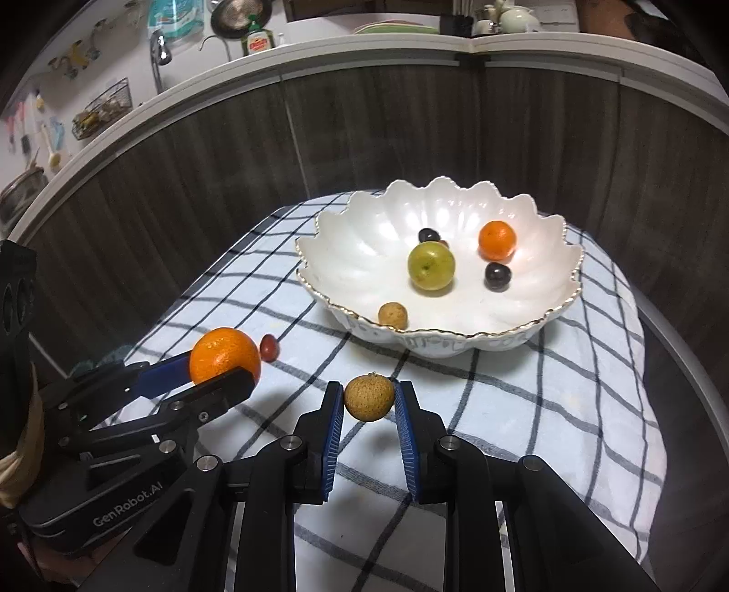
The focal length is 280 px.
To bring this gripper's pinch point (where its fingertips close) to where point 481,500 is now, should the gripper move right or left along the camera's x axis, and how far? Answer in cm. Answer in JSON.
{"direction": "right", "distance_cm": 2.6}

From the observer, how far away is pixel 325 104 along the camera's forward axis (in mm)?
445

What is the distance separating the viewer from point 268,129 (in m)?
0.449

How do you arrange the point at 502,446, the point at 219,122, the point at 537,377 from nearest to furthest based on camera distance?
1. the point at 502,446
2. the point at 537,377
3. the point at 219,122

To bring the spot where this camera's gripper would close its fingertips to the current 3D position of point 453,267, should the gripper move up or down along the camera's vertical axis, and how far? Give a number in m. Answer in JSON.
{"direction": "up", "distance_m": 0.080}

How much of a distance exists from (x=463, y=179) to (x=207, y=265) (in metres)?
0.683

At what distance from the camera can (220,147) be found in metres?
0.438

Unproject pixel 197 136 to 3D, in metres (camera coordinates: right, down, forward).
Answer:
(-0.343, -0.357, 0.403)

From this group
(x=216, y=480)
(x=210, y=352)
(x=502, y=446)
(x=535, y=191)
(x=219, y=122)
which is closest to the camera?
(x=216, y=480)

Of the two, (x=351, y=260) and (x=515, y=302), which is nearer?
(x=515, y=302)

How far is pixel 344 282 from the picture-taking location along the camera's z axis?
296 mm

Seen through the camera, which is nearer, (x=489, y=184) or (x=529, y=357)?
(x=529, y=357)

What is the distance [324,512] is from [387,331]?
0.130m

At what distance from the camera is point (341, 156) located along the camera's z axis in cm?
53.5

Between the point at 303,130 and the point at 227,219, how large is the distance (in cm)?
25.7

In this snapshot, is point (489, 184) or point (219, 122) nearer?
point (489, 184)

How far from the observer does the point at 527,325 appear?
0.151m

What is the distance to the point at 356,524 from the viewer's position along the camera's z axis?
0.466 ft

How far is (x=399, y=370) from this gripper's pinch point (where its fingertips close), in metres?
0.102

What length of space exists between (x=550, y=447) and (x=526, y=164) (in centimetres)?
54.8

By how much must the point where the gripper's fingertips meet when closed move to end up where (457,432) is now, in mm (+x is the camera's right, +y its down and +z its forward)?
(62, 48, 51)

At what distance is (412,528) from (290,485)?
122 mm

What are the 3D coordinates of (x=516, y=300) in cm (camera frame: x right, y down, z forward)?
(14.6, -1.3, 24.9)

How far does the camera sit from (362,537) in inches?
5.32

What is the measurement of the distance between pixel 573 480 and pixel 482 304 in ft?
0.593

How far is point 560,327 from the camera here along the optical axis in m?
0.224

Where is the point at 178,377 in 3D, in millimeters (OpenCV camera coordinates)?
(-115, 38, 139)
